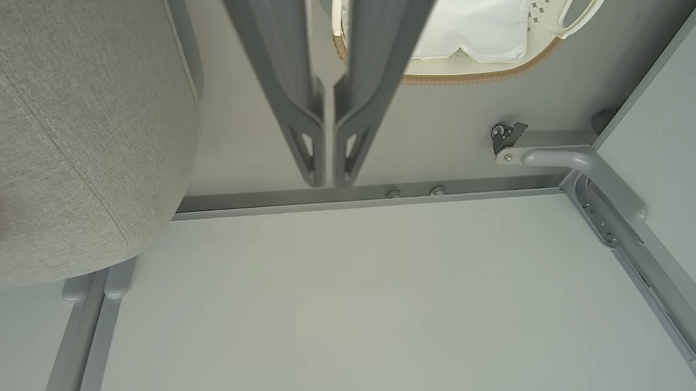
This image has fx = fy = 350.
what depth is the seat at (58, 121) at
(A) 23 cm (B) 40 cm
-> A
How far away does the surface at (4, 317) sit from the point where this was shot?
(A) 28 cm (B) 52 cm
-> B
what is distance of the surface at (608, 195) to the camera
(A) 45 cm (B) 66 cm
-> B
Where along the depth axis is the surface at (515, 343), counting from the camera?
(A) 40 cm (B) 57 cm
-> B
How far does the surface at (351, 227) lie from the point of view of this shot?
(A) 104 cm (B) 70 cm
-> B
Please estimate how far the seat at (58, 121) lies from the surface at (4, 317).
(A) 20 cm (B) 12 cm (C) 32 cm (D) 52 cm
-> D
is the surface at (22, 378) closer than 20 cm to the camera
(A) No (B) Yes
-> A
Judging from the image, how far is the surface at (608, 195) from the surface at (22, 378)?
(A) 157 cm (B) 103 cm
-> B
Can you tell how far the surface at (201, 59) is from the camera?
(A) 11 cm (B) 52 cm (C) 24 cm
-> B
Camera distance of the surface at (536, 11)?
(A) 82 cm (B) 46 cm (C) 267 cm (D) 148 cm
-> B
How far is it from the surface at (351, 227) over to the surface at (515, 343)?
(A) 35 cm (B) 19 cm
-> A
